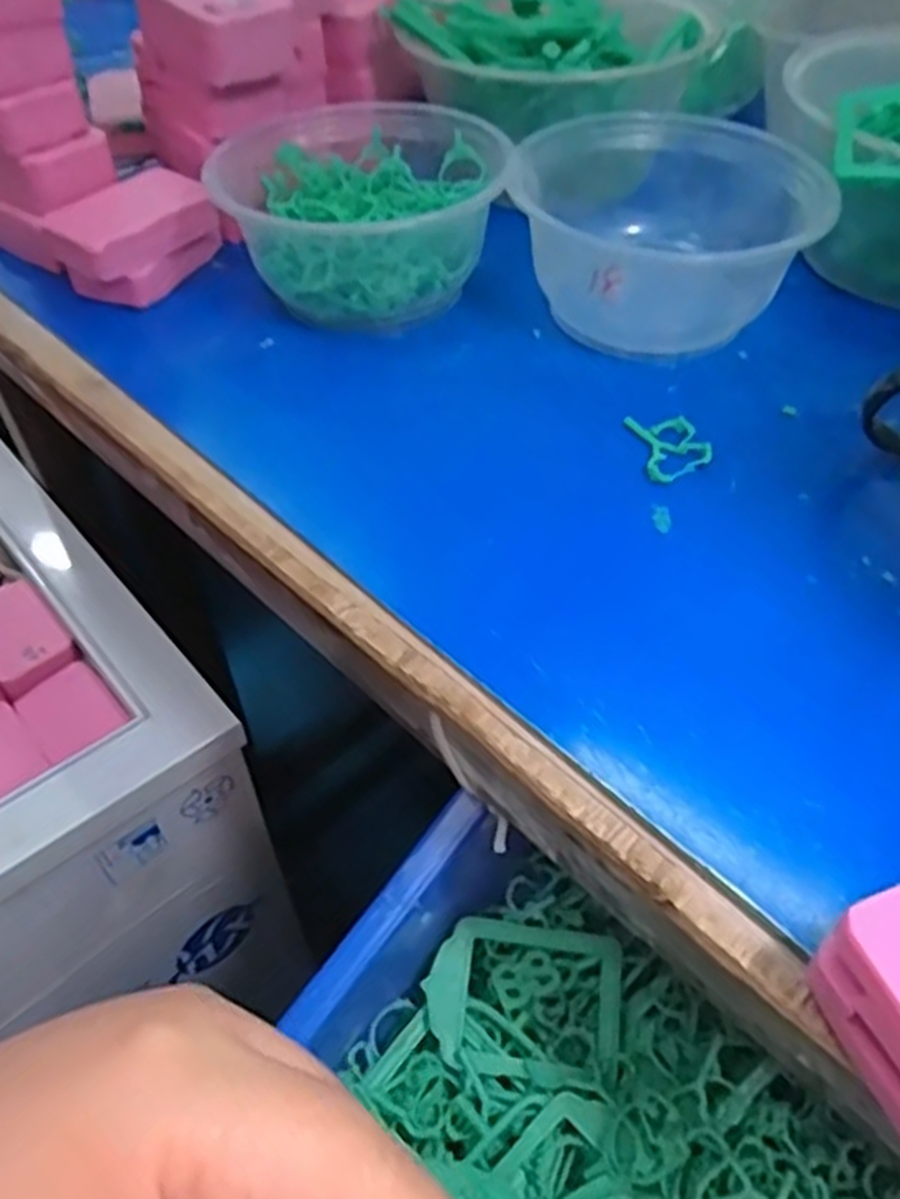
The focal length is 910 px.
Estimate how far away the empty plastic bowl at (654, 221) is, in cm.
40.4
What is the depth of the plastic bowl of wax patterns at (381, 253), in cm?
43.6
